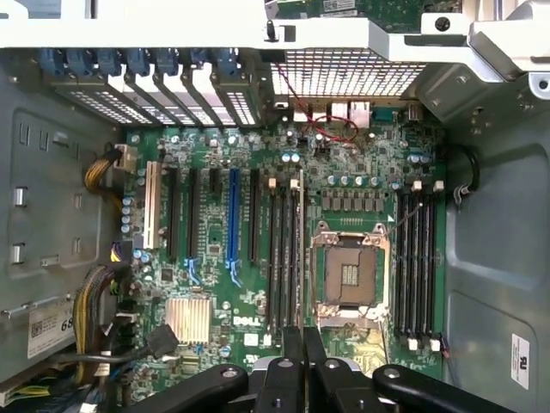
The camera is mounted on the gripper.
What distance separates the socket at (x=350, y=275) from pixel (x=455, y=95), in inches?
Around 7.1 in
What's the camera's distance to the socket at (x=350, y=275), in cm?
Around 33.2 cm
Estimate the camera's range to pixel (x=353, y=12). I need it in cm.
Around 29.2 cm
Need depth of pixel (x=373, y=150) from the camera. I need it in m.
Around 0.336 m
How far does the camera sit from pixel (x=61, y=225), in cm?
Around 26.8 cm
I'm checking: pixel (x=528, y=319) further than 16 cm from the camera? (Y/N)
Y
